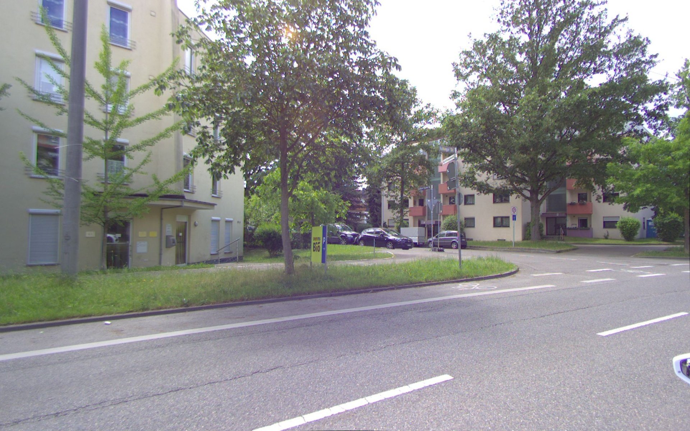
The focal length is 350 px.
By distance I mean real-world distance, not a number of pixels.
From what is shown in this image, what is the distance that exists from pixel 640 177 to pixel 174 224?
2845 centimetres

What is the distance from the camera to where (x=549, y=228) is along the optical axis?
4218 centimetres

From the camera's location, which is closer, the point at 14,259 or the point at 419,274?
the point at 419,274

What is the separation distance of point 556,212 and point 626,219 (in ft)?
22.8

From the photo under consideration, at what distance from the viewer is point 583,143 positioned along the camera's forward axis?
2603cm

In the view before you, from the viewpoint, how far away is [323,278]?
30.1 feet

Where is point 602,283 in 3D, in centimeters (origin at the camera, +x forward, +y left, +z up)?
(993, -714, -177)

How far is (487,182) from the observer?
137 ft

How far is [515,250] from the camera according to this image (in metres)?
23.3

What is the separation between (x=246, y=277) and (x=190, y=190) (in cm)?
1161

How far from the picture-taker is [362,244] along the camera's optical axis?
880 inches

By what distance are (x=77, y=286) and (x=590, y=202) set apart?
45581 mm

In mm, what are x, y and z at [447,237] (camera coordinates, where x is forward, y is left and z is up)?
(30247, -8567, -1586)

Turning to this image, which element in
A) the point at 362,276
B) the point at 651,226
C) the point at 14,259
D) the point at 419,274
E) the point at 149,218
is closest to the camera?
the point at 362,276

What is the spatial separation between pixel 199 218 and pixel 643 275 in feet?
64.1

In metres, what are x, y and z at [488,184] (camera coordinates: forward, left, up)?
(33.96, -13.47, 3.11)

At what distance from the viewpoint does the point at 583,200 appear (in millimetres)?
39025

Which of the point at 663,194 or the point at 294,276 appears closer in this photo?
the point at 294,276

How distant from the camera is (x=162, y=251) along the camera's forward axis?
16495 mm

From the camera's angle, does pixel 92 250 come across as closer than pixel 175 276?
No

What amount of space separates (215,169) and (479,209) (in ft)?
128

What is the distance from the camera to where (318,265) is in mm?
10332

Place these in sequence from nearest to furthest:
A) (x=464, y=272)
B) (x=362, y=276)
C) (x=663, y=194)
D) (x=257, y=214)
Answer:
1. (x=362, y=276)
2. (x=464, y=272)
3. (x=663, y=194)
4. (x=257, y=214)
